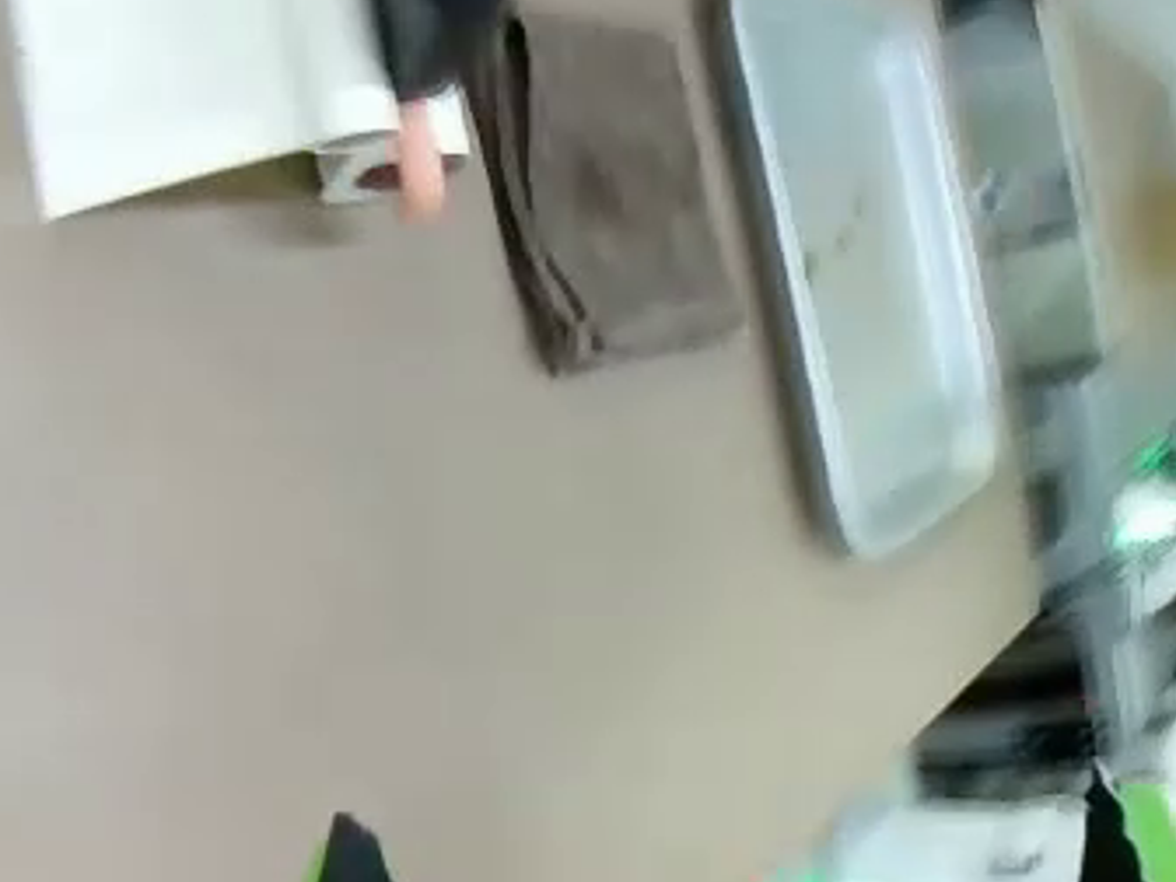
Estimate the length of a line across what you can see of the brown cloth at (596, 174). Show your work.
Real size ~ 16.4 cm
Edges: (559, 18), (640, 355)
Size in pixels = sqrt((640 - 559)**2 + (355 - 18)**2) = 347 px
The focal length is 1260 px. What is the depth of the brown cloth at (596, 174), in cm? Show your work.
Depth = focal length * real size / size in pixels = 1260 * 16.4 / 347 = 59.6 cm
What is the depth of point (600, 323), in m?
0.550
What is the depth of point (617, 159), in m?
0.590
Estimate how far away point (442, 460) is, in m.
0.472
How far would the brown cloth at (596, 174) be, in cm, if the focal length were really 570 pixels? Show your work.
Depth = focal length * real size / size in pixels = 570 * 16.4 / 347 = 26.9 cm
